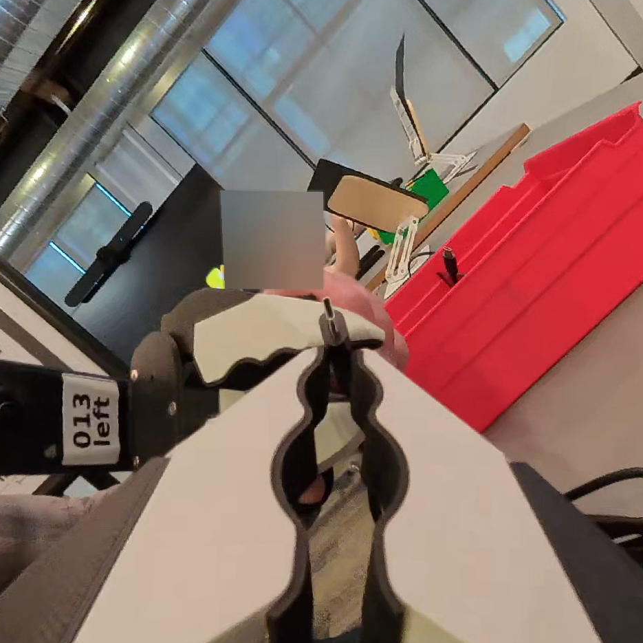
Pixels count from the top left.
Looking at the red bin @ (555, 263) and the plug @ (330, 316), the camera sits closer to the plug.
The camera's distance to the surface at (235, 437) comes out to 9.8 cm.
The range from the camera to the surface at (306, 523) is 23.1 cm.
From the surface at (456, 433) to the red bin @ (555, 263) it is 34.8 cm.
